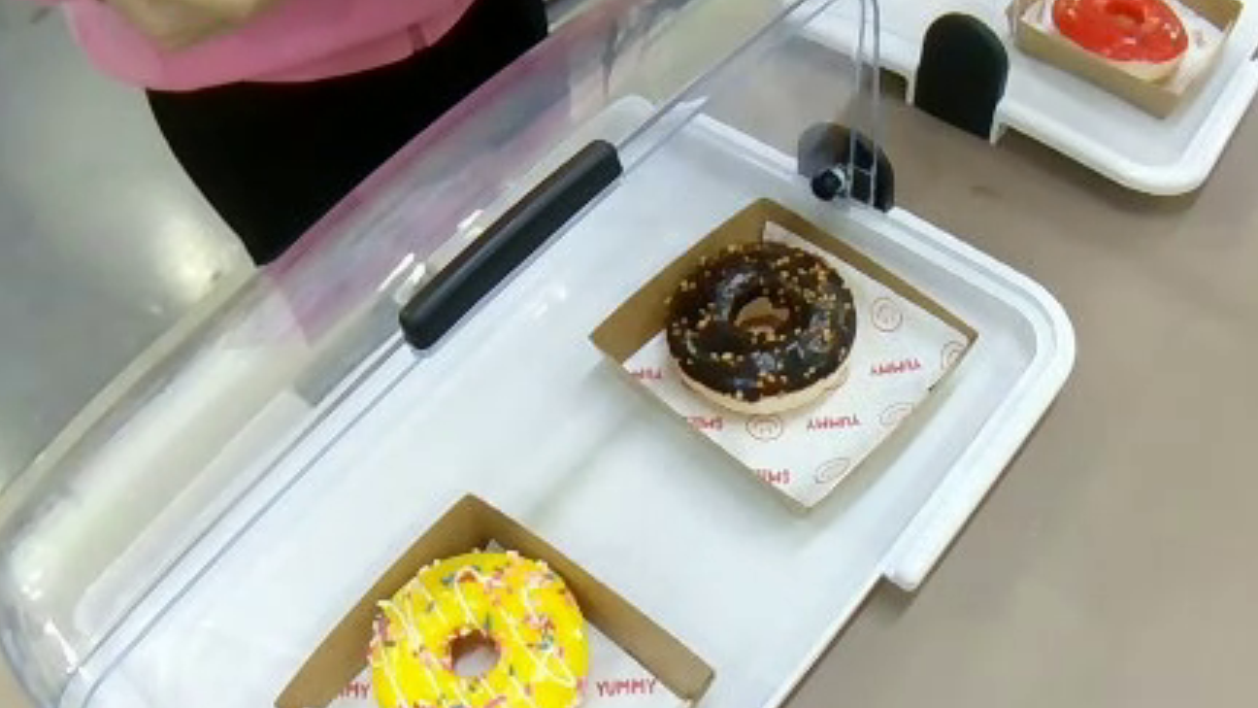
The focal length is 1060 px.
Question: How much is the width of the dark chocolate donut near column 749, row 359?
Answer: In reality, the dark chocolate donut near column 749, row 359 is 90 millimetres wide.

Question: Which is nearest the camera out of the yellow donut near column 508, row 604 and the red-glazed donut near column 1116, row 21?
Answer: When the yellow donut near column 508, row 604 and the red-glazed donut near column 1116, row 21 are compared by distance to the camera, the closer is the yellow donut.

